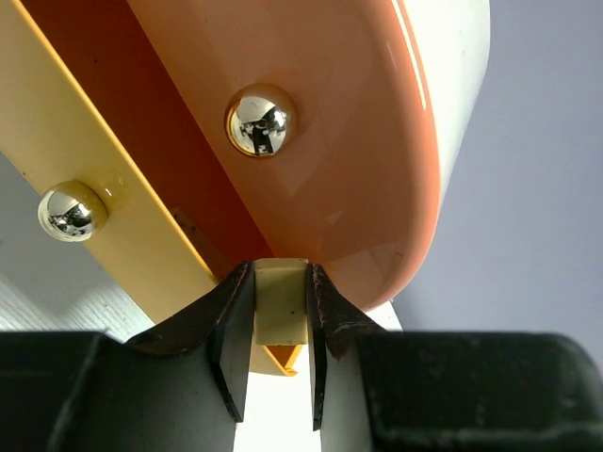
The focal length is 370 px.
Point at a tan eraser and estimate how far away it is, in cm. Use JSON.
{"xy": [281, 301], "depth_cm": 13.9}
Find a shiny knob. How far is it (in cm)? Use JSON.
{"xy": [259, 120], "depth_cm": 11.0}
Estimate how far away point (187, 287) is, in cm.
15.4
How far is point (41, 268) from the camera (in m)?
0.245
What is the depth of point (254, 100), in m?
0.110
